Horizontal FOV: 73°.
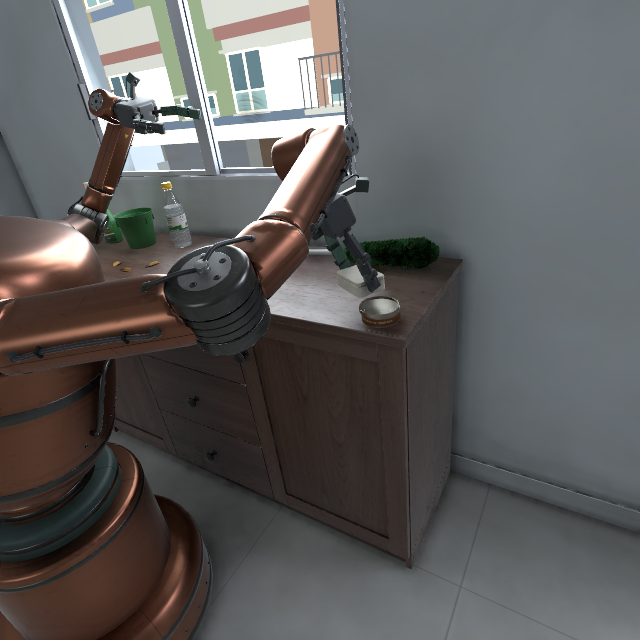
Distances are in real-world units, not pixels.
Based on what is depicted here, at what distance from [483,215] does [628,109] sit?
0.33m

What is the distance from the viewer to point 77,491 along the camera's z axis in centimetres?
93.2

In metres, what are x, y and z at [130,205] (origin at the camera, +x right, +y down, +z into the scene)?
(-0.768, -0.464, 1.731)

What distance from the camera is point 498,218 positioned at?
1.04 meters

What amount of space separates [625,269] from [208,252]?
3.074 feet

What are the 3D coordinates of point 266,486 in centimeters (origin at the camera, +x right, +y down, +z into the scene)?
(-17.4, 54.0, 138.7)

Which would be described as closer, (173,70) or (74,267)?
(74,267)

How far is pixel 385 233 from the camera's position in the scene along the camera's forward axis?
47.63 inches

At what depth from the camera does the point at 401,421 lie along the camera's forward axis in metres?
0.94

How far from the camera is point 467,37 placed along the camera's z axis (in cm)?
89.8

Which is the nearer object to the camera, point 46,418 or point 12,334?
point 12,334

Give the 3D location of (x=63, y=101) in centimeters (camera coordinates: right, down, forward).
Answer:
(-98.4, -83.8, 164.0)

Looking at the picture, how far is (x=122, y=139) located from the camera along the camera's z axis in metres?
1.27

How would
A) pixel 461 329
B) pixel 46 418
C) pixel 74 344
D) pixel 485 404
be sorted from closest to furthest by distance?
pixel 74 344, pixel 46 418, pixel 461 329, pixel 485 404

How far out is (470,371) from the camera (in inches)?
50.51

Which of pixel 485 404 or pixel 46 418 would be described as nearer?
pixel 46 418

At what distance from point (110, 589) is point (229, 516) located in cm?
52.9

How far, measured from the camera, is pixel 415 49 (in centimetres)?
95.7

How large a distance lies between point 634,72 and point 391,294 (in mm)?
610

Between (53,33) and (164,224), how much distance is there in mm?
729

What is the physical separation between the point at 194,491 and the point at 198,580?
0.46 m

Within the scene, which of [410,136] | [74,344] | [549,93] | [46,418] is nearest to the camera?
[74,344]

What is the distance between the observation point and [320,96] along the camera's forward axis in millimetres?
8965
